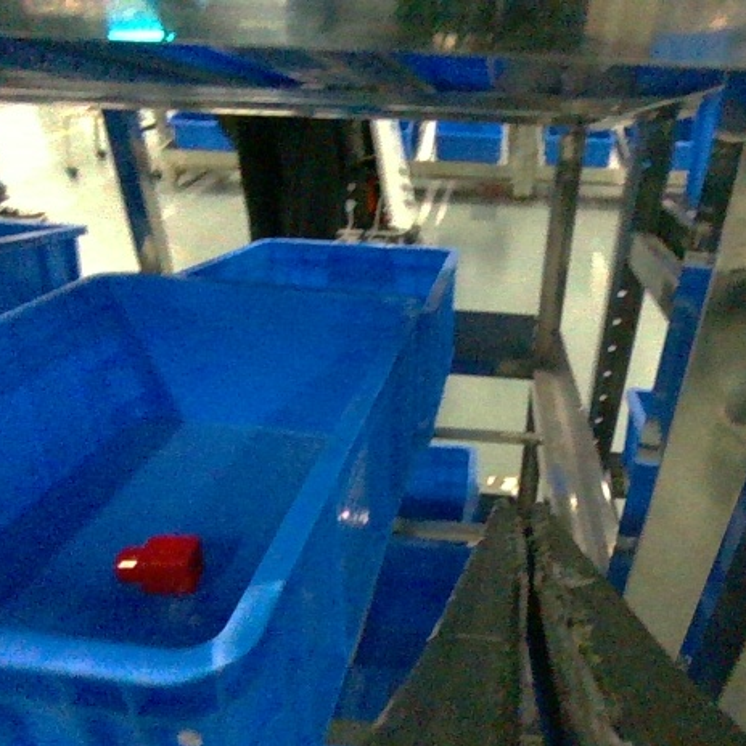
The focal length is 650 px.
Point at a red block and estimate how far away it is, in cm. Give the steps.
Position in the image: (159, 566)
Edges: (158, 536), (158, 595)
Apparent size = 595 − 536 = 59 px
Real size ≈ 4.4 cm
Distance = focal length × real size ÷ apparent size = 650 × 4.4 ÷ 59 = 48.5 cm
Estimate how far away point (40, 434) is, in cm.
55.9
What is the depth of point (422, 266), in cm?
102.0
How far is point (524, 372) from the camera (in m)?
1.07
